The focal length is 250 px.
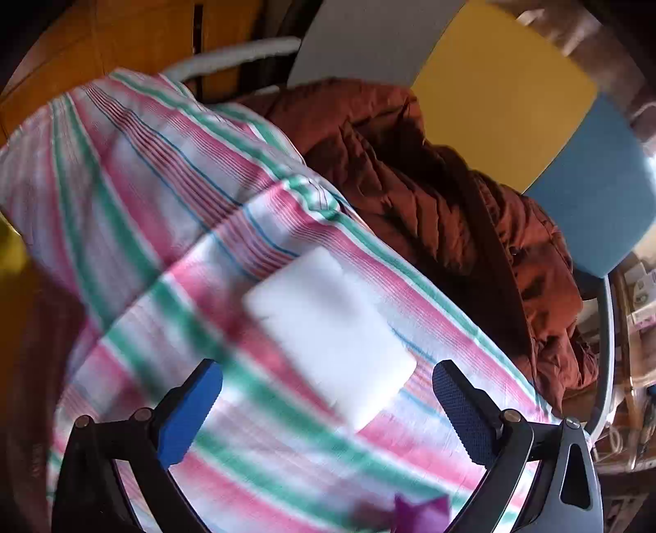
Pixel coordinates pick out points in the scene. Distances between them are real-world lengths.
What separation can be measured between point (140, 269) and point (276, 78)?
2.771 feet

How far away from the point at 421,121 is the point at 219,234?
0.959 feet

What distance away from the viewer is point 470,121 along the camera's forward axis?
427 millimetres

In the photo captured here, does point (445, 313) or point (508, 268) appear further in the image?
point (508, 268)

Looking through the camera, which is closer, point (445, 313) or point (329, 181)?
point (445, 313)

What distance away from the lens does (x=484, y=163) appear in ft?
1.554

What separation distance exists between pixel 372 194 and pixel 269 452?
0.233 metres

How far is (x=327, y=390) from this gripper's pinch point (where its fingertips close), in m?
0.029

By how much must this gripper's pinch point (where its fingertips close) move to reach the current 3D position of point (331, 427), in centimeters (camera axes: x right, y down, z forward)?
(0.2, 4.7, 0.5)

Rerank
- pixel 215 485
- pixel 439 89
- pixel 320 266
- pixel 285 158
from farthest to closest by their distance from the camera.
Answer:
1. pixel 439 89
2. pixel 285 158
3. pixel 320 266
4. pixel 215 485

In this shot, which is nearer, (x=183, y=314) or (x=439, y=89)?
(x=183, y=314)

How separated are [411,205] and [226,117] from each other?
0.821ft

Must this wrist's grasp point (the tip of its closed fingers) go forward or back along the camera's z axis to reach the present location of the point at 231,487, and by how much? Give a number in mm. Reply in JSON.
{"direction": "back", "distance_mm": 24}

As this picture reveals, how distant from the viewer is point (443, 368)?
9.5 cm

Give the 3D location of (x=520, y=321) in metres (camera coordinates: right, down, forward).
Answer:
(0.203, 0.036, 0.204)

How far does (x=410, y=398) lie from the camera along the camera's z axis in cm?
15.1

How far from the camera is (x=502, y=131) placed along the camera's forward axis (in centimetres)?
39.3

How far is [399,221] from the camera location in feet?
0.813

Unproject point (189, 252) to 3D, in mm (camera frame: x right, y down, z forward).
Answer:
(-91, -23, 150)

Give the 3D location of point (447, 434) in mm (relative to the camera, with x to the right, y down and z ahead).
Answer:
(89, 108, 146)

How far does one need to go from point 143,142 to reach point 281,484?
328 millimetres

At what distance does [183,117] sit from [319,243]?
22.9 centimetres

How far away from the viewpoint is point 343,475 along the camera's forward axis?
0.403 ft

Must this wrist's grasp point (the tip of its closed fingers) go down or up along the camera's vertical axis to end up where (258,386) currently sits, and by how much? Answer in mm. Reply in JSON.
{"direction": "down", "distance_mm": 21}

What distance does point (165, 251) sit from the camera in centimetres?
14.9

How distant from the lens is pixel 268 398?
0.132m

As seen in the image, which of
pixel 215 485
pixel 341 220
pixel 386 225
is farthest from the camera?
pixel 386 225
